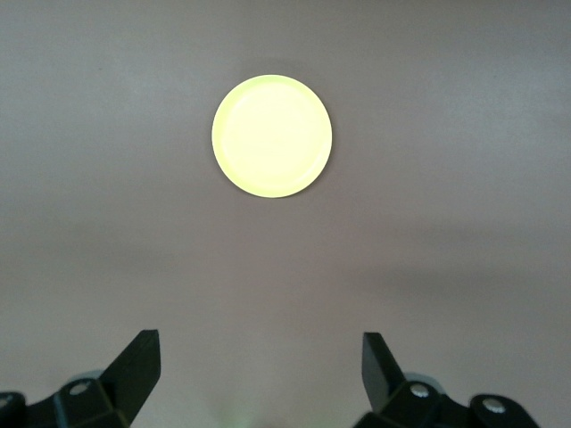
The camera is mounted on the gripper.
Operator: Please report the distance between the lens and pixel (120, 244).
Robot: approximately 59.4 centimeters
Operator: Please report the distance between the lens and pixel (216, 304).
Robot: approximately 60.8 centimeters
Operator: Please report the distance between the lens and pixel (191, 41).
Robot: approximately 52.4 centimeters
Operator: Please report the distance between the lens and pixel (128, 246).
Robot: approximately 59.4 centimeters
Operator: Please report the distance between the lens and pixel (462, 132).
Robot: approximately 53.1 centimeters
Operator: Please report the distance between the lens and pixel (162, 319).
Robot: approximately 61.9 centimeters
